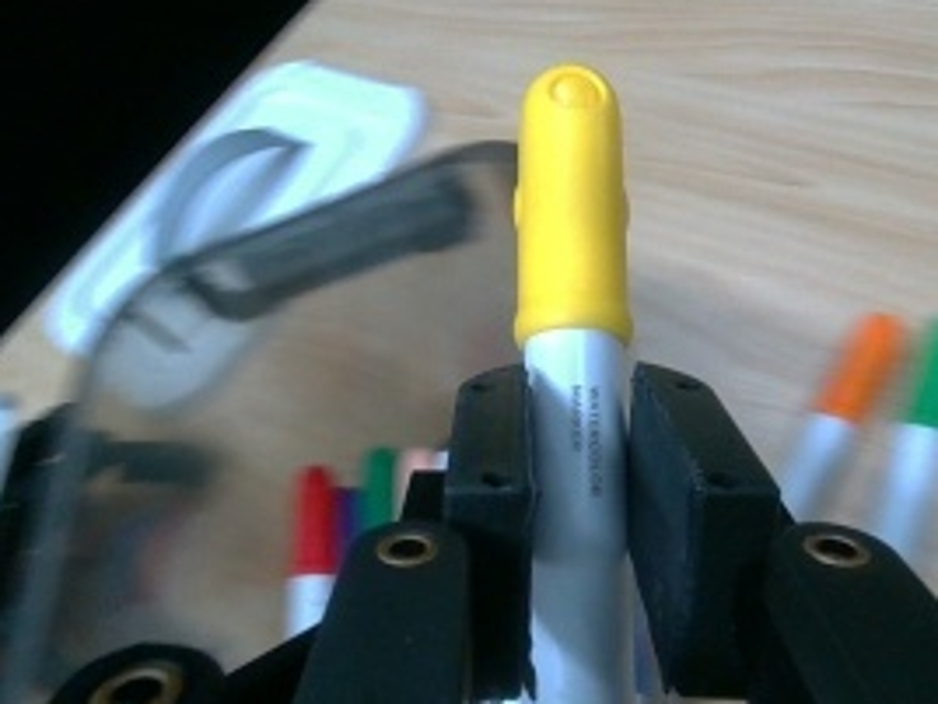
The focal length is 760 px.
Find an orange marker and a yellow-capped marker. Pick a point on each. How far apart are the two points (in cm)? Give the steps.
Orange marker: at (873, 352), depth ≈ 26.6 cm
Yellow-capped marker: at (568, 197), depth ≈ 12.3 cm
Gap across the image ≈ 12.0 cm
Depth gap = 26.6 − 12.3 = 14.3 cm
Straight-line distance = √(gap across the image² + depth gap²) = √(12.0² + 14.3²) = 18.7 cm
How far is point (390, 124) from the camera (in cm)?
44.5
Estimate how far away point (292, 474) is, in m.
0.354
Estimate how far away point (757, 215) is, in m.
0.328
